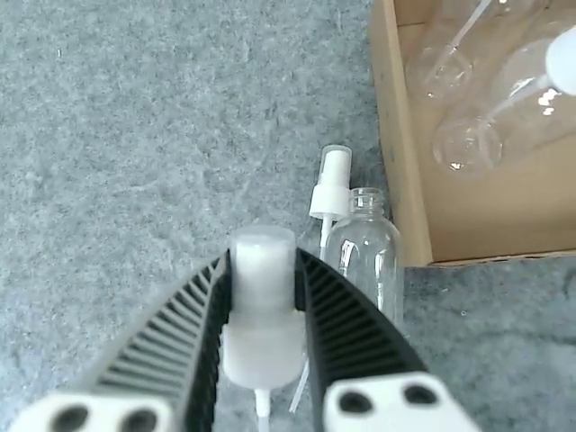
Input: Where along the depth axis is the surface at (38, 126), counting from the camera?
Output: Roughly 28.8cm from the viewpoint.
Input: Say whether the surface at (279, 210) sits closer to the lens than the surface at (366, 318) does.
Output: no
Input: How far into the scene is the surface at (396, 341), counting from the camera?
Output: Maybe 9.4cm.
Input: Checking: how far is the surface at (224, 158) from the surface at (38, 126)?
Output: ~13.8cm
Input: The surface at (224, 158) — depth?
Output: Close to 26.7cm.
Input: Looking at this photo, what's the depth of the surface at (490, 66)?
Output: I'd estimate 26.5cm.
